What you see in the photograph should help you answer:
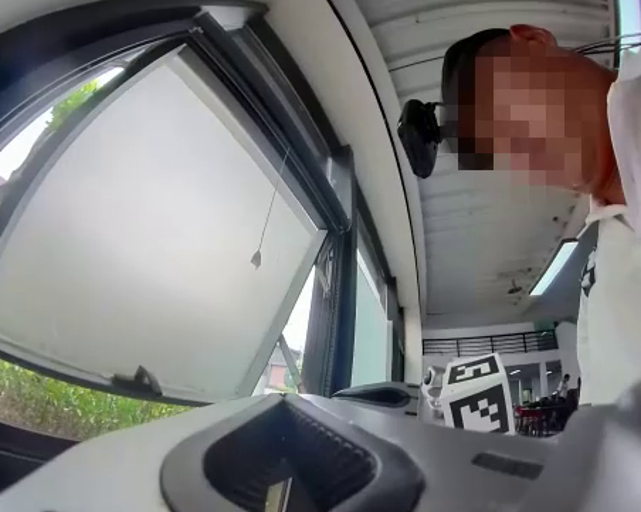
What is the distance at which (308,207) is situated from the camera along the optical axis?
805 millimetres

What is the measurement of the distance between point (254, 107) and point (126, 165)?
347mm

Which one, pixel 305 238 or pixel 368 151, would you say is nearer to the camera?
pixel 305 238

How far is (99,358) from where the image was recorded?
0.282 meters

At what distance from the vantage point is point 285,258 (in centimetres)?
76.8

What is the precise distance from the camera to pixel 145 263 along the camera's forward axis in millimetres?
384

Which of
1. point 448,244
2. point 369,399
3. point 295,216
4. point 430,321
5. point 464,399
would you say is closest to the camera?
point 464,399

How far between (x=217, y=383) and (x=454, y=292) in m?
3.521

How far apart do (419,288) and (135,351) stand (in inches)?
120.38

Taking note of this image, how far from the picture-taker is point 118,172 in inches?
12.82

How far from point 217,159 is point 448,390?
2.142 ft

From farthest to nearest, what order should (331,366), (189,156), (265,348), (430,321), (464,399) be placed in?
(430,321) → (265,348) → (331,366) → (189,156) → (464,399)

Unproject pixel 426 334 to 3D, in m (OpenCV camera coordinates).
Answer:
(2.069, 1.420, 3.843)

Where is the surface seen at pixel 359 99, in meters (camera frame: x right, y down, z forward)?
(0.239, -0.869, 1.112)

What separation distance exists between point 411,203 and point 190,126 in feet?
5.637

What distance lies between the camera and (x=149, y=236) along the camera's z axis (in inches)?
15.42

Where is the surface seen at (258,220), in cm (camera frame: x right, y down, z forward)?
(-18.9, -11.5, 65.6)

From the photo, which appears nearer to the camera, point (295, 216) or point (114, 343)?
point (114, 343)

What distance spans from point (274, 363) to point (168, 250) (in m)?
0.508

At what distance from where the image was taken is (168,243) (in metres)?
0.429

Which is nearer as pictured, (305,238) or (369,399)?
(369,399)

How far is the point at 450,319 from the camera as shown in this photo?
365.1 centimetres

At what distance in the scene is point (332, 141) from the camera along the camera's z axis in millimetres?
1308
